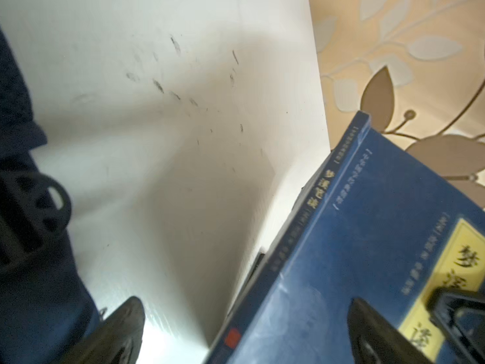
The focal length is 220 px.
Compute the lateral displacement of the yellow label located at (468, 254) from the center of the fingertips. Use a full sentence.

The left-right offset of the yellow label located at (468, 254) with respect to the end effector is 15.1cm right.

Forward gap along the tool axis between gripper tips and the yellow label located at (468, 254)? Use a full sentence.

The forward offset of the yellow label located at (468, 254) from the gripper's fingertips along the approach axis is 5.0cm.

